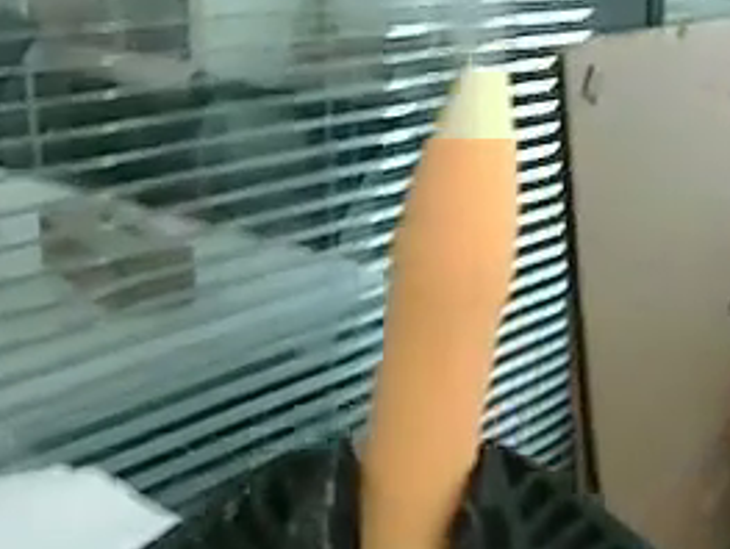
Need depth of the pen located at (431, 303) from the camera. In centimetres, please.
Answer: 12.5 cm from the camera.
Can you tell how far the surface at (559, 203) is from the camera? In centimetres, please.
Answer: Roughly 112.8 cm.
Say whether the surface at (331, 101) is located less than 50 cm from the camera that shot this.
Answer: no
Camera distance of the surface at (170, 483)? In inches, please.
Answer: It's about 35.4 in away.
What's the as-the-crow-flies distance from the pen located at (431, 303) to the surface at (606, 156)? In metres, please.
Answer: roughly 1.005 m
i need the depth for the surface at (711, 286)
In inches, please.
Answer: 50.6 in or so.
